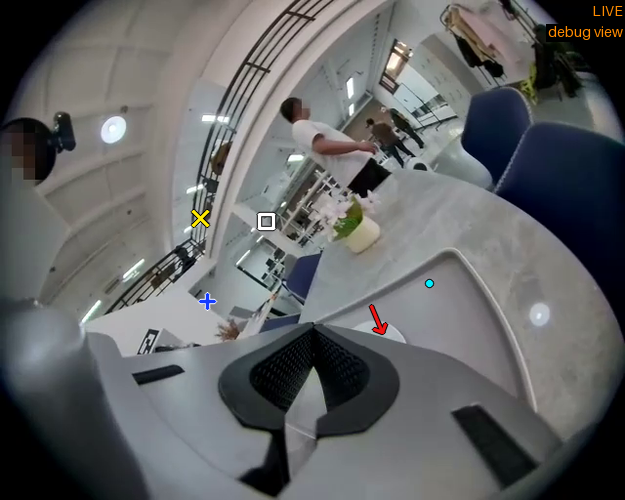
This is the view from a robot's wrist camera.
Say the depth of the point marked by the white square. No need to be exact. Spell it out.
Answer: three hundred twenty-one centimetres
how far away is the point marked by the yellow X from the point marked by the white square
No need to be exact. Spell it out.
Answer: two hundred thirty-nine centimetres
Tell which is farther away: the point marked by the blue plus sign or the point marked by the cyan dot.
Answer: the point marked by the blue plus sign
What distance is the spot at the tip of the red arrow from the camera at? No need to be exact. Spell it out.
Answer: twenty-two centimetres
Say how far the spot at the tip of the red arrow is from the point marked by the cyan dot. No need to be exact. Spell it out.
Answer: eleven centimetres
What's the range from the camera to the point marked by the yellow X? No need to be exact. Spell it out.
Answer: three hundred seventy-two centimetres
